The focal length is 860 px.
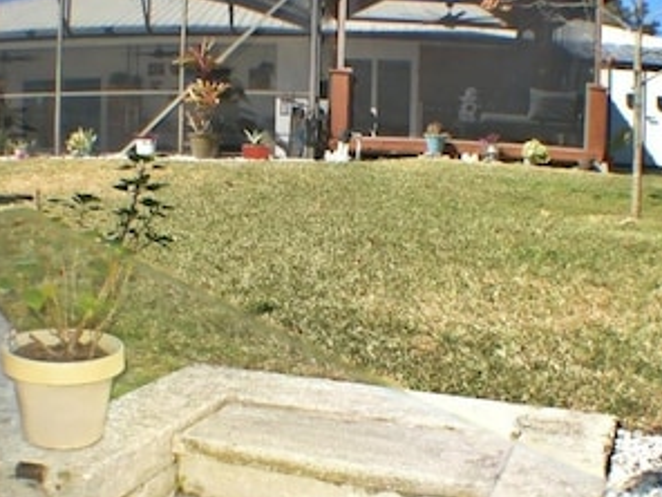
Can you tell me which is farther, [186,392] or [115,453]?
[186,392]

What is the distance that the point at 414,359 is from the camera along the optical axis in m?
4.29

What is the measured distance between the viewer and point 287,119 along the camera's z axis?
51.3 feet

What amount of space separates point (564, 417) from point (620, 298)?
2.37m

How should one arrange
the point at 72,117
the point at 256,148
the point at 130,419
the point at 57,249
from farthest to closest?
the point at 72,117, the point at 256,148, the point at 57,249, the point at 130,419

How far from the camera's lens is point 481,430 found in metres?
3.11

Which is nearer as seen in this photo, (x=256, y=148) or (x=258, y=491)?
(x=258, y=491)

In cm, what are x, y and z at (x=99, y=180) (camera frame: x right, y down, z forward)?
(-312, -91, 1153)

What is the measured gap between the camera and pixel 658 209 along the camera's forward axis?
9.53m

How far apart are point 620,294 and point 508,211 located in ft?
11.1

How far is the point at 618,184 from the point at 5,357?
10721mm

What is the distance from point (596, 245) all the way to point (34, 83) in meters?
15.3

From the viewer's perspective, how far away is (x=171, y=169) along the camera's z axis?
1232 cm

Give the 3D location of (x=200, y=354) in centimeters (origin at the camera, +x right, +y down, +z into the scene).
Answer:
(-64, 52, 416)

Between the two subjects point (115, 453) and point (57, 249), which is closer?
point (115, 453)

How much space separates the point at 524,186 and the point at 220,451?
337 inches

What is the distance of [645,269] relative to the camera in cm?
620

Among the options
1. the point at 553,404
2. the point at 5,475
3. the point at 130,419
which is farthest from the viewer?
the point at 553,404

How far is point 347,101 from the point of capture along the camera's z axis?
14956mm

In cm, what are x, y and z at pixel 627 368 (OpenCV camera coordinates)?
(142, 58, 411)

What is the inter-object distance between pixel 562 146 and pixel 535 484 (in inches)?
571

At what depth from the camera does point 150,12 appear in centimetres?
1777

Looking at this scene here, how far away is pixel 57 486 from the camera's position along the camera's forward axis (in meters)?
2.48
